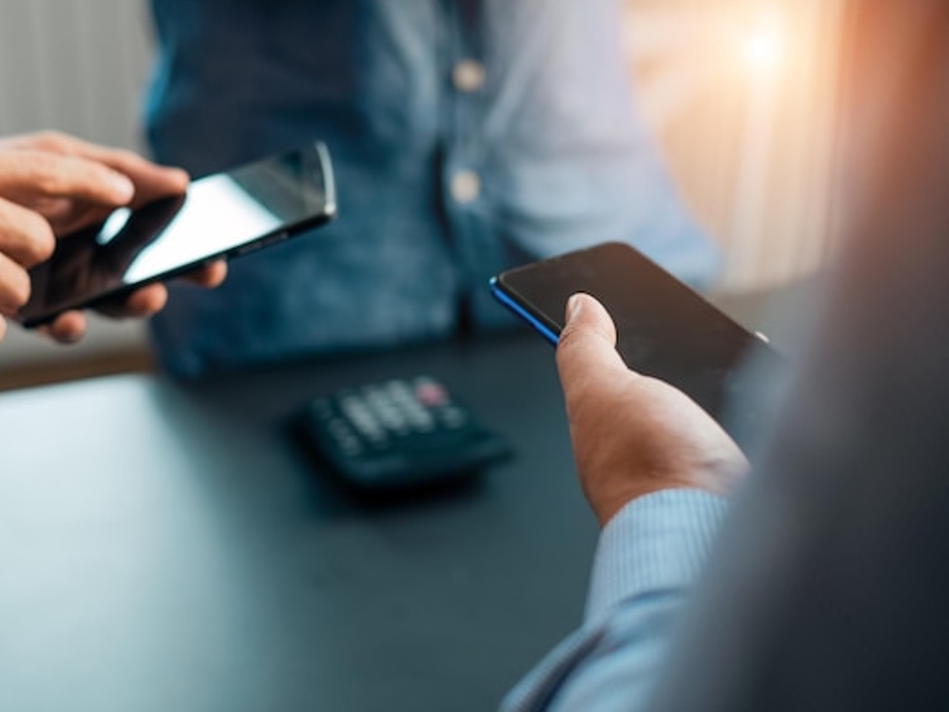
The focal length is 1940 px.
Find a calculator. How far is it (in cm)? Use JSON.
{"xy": [398, 434], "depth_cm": 98.4}
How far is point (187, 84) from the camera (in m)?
1.17
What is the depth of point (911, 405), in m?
0.55
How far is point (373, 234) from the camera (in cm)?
121.9
